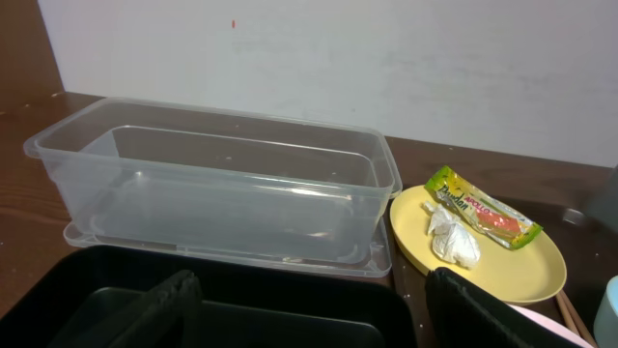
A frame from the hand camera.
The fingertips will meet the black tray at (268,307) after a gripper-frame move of 3.5 centimetres to the left, 14.5 centimetres down and 11.6 centimetres forward.
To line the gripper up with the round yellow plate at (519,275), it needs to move 22.0 centimetres to the right.
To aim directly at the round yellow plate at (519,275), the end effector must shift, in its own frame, down.
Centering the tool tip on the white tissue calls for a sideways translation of 14.9 centimetres to the right.
